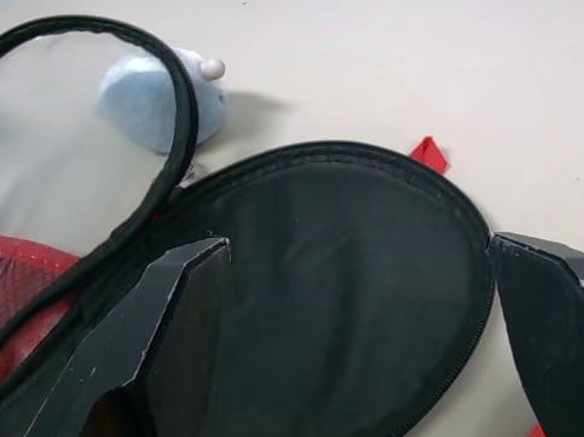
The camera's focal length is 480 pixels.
distance the spot at pixel <91, 286> and the spot at pixel <570, 236>
a. 4.6 inches
b. 8.2 inches

b. 8.2 inches

What is the distance between the spot at pixel <151, 112> and the spot at pixel <368, 264>, measured point to point?
a. 3.3 inches
b. 10.1 inches
c. 5.8 inches
d. 17.5 inches

c. 5.8 inches

Check which of the spot at pixel <56, 341> and the spot at pixel <578, 361> is farther from the camera.
a. the spot at pixel <56, 341>
b. the spot at pixel <578, 361>

a. the spot at pixel <56, 341>

Tell me how far into the scene the spot at pixel <516, 331> sits, measured from the camera.
a. 6.7 inches
b. 3.5 inches

b. 3.5 inches

Which of the spot at pixel <368, 264> and the spot at pixel <151, 112> is the camera farther from?
a. the spot at pixel <151, 112>
b. the spot at pixel <368, 264>

a. the spot at pixel <151, 112>

What's the camera's distance to the spot at pixel <91, 286>?
a. 8.5 inches
b. 4.5 inches

a. 8.5 inches

